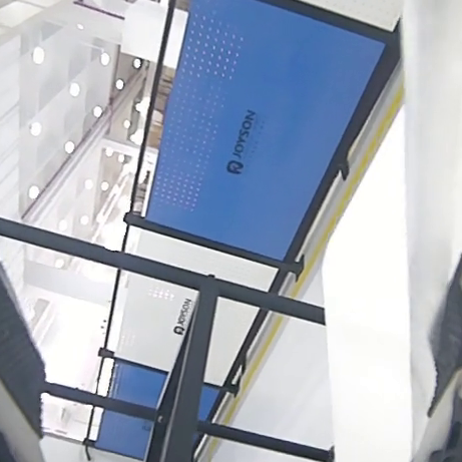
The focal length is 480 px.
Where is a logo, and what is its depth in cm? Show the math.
Position in the image: (250, 120)
Edges: (233, 173), (250, 109)
Size in pixels = sqrt((250 - 233)^2 + (173 - 109)^2) = 66 px
Physical size: about 37.7 cm
Depth = focal length * physical size / size in pixels = 480 * 37.7 / 66 = 274.2 cm
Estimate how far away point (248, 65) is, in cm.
236.0
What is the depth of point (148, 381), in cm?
306.0
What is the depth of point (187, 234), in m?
3.02
